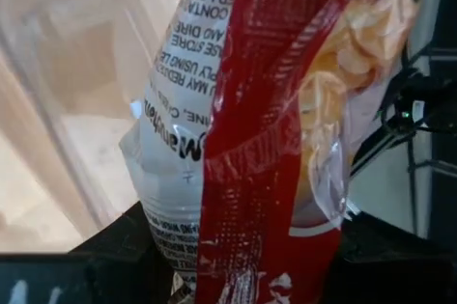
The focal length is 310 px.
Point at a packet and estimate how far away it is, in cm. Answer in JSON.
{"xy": [286, 35], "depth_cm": 5.8}
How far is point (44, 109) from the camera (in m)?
0.228
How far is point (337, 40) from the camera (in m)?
0.060
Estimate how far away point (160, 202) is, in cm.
6.5
